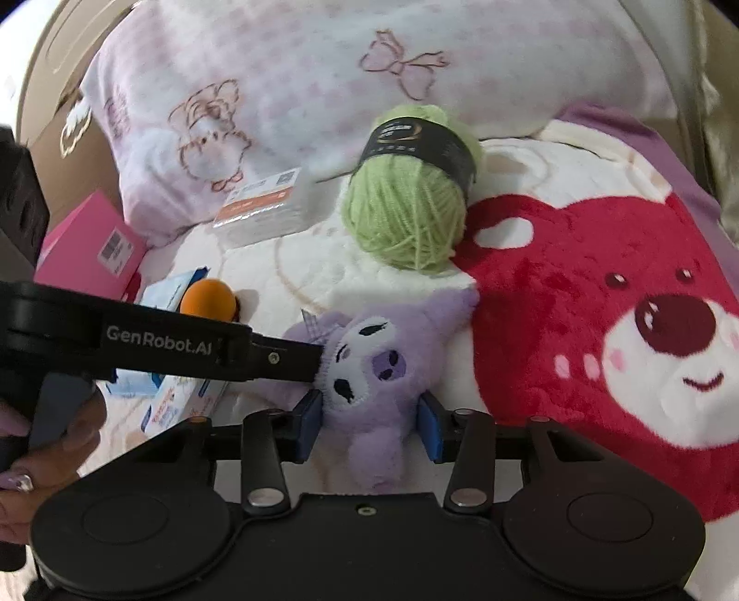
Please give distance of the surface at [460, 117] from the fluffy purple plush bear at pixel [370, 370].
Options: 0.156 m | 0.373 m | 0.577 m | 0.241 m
0.241 m
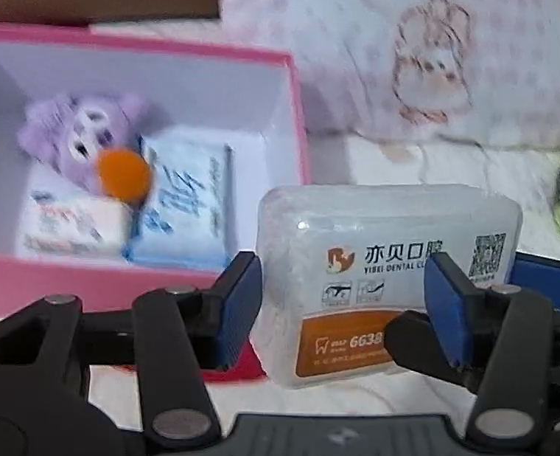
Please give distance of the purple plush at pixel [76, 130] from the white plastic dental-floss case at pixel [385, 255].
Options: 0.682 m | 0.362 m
0.362 m
